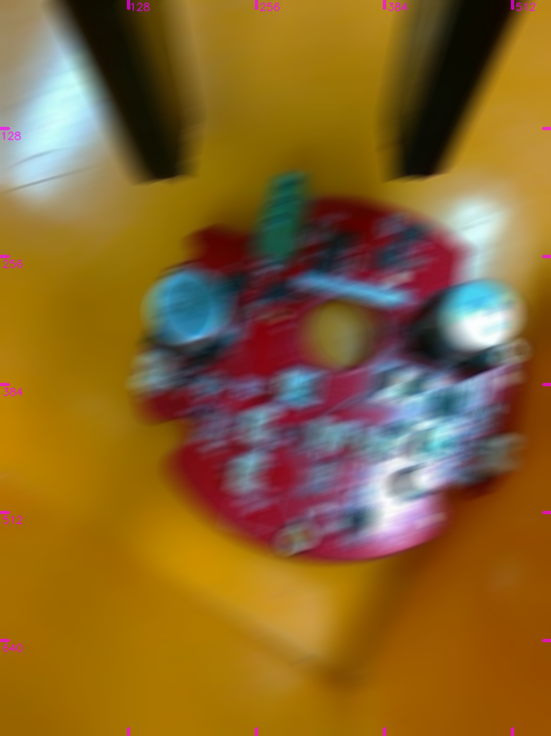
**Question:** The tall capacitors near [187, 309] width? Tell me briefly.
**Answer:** Just about 0.7 inches.

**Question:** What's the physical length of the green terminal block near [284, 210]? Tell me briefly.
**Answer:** 0.8 inches or so.

